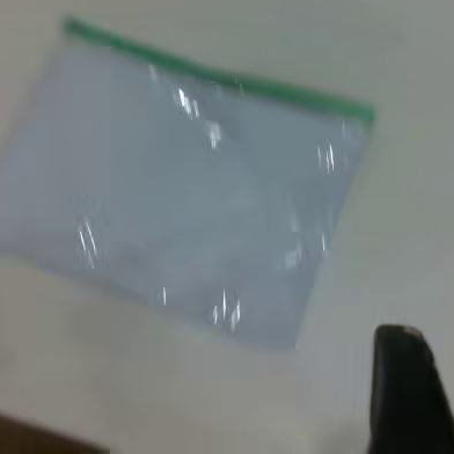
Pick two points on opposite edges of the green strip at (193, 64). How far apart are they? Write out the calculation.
True span ≈ 32.3 cm
Edges: (63, 27), (373, 117)
Span in the image = √((373 − 63)² + (117 − 27)²) = 323 px
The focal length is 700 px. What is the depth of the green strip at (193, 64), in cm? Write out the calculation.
Depth = focal length × true span ÷ span in the image = 700 × 32.3 ÷ 323 = 70.0 cm
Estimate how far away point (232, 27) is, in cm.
70.6
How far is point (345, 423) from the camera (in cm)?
58.3
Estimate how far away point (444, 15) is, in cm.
69.9
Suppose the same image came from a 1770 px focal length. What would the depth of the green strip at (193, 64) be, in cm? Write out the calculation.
Depth = focal length × true span ÷ span in the image = 1770 × 32.3 ÷ 323 = 177.0 cm
